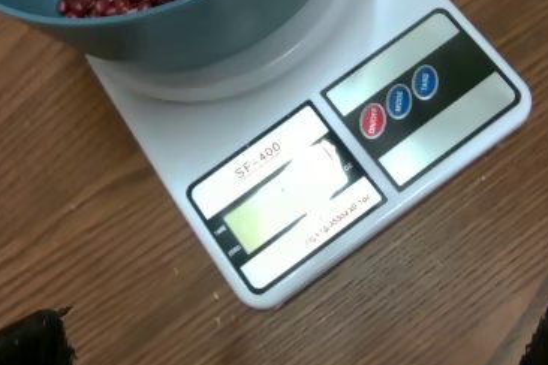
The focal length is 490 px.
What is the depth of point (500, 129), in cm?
20.4
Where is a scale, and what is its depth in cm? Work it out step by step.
Position in the image: (313, 130)
Edge pixels: (169, 192), (450, 1)
Size in the image = sqrt((450 - 169)^2 + (192 - 1)^2) = 340 px
Real size: about 15.2 cm
Depth = focal length * real size / size in the image = 490 * 15.2 / 340 = 21.9 cm
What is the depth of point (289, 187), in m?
0.206
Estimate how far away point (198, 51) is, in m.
0.176
